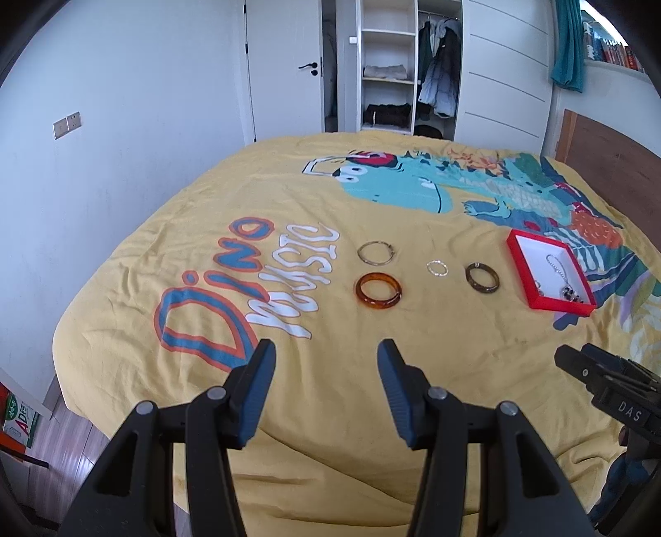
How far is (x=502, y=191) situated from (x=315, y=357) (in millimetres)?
846

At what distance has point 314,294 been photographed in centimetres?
39.3

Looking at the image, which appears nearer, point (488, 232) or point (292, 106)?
point (488, 232)

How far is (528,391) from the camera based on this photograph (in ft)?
0.829

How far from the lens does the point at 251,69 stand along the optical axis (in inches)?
64.73

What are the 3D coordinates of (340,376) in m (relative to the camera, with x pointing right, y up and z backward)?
(0.016, -0.120, -0.296)

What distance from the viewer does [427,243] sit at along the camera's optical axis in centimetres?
49.4

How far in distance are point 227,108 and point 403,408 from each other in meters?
2.477

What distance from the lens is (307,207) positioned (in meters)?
0.593

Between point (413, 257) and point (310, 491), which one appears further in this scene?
point (413, 257)

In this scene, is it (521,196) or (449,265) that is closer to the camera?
(449,265)

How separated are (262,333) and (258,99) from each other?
2353 mm

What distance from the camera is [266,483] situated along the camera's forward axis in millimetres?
185

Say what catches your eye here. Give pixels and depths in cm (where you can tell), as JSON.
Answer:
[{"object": "soft bed", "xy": [331, 413], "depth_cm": 25.9}, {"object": "red box", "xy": [524, 274], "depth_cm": 39.9}, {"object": "amber bangle", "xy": [378, 290]}]

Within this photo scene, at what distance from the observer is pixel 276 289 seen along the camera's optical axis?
39.1 centimetres

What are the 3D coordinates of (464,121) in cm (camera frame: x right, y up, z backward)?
(90.0, 103.2, -124.9)

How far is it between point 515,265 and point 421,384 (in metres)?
0.522

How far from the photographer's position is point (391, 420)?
0.252 metres
